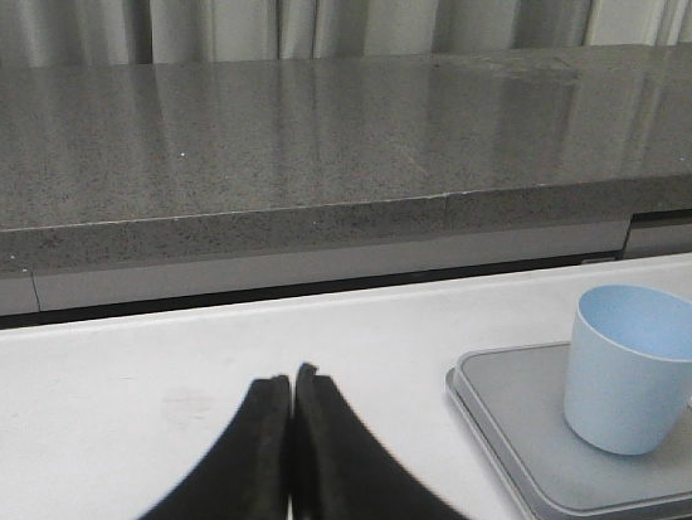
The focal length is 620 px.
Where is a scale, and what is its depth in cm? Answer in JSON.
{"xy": [609, 515], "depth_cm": 34.7}
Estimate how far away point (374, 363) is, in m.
0.507
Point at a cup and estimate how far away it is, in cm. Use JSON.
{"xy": [629, 372], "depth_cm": 33.5}
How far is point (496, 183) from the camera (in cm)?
58.6
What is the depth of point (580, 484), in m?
0.360
